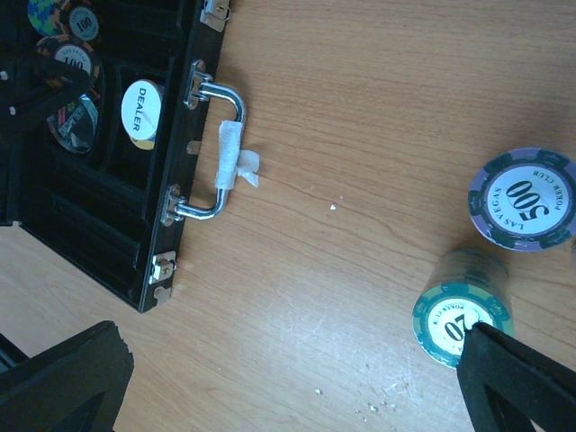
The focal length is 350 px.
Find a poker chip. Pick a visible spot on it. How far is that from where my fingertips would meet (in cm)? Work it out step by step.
Where the fingertips would meet: at (292, 340), depth ≈ 9.5 cm
Poker chip: at (520, 195), depth ≈ 13.4 cm
Forward = object depth - fingertip depth = 13.4 - 9.5 = 3.9 cm
Right of the fingertips ≈ 8.8 cm
Down from the fingertips ≈ -4.1 cm
Total distance = √(forward² + right² + down²) = √(3.9² + 8.8² + (-4.1)²) = 10.5 cm
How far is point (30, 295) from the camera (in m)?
0.454
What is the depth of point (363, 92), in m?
0.226
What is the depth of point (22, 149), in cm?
35.9
